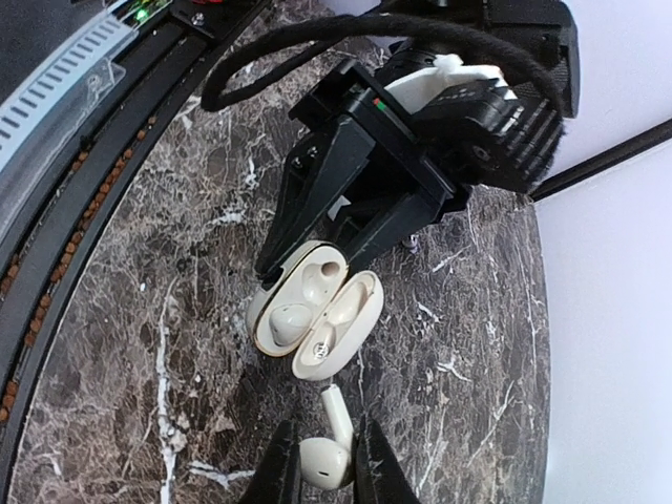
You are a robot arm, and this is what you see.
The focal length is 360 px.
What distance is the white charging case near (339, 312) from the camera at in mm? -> 148
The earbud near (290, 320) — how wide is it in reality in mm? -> 17
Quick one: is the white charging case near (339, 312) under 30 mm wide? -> No
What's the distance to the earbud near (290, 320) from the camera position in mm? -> 137
